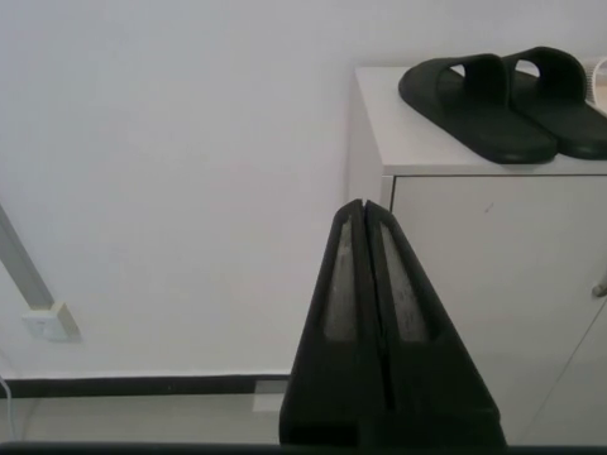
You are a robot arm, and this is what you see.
Input: the camera and the point at (297, 197) less than 90 centimetres apart? True or false?
Output: true
Input: How far is the point at (167, 324) to the point at (297, 197)?
Output: 33.6 centimetres
Input: The point at (234, 389) vs the point at (290, 282): is the first one farther from the camera? True or false?
Output: true
Input: which is nearer, the point at (167, 324) or the point at (196, 82)
Output: the point at (196, 82)
Input: How far is the point at (42, 363) from where the picture was taken?
Output: 77.0 centimetres
Input: Give me the depth of the point at (71, 301).
Output: 67.7 centimetres
